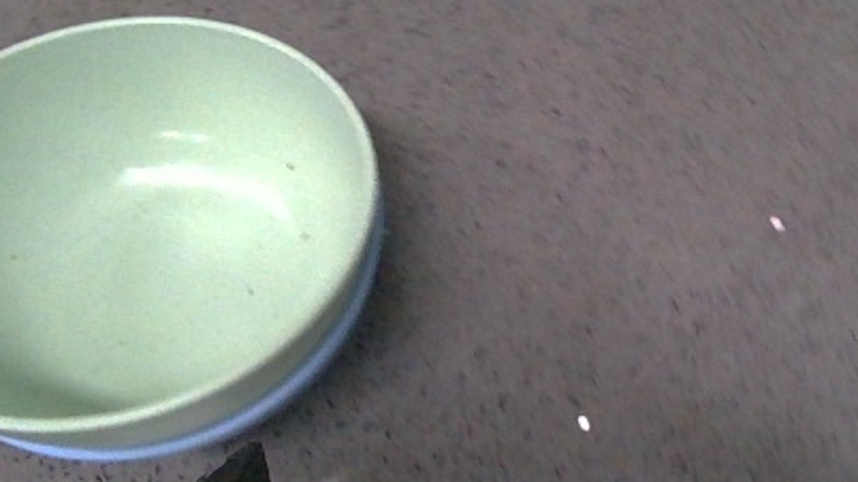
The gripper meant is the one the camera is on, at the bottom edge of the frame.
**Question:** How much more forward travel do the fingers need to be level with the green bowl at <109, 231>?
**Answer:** I'd say 177 mm.

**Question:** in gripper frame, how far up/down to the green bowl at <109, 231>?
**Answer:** Move 60 mm down.

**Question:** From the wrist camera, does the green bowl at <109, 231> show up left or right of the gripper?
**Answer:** Looks like left.

